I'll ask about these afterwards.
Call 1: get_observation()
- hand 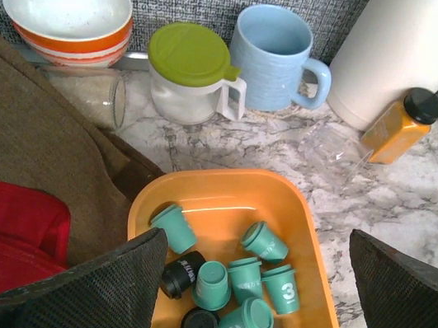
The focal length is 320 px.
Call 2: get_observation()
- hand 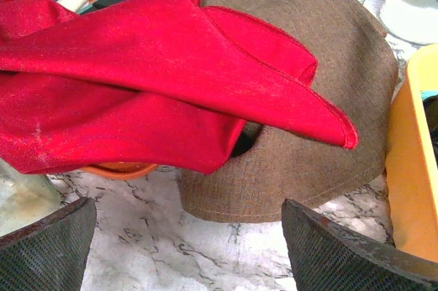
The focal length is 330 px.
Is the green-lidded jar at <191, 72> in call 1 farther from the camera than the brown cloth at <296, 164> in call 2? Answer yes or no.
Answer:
Yes.
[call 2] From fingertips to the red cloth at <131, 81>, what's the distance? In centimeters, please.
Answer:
7.5 centimetres.
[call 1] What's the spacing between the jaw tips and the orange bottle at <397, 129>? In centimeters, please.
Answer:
29.7 centimetres.
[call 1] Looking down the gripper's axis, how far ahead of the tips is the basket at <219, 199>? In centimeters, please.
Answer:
13.5 centimetres.
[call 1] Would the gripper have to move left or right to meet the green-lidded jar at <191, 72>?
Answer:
Left.
